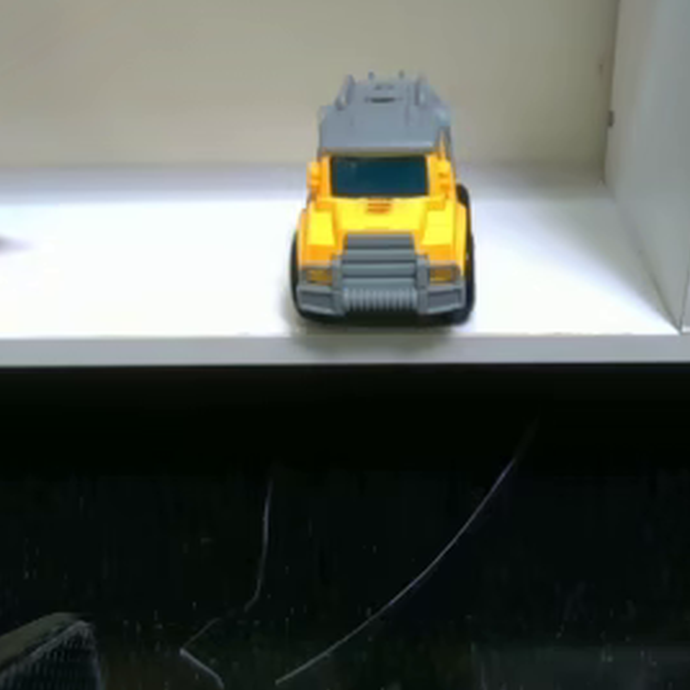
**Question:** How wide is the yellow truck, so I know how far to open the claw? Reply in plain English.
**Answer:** I'd put it at 5.4 cm.

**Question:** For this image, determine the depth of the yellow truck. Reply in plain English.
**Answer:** It's 28.0 cm away.

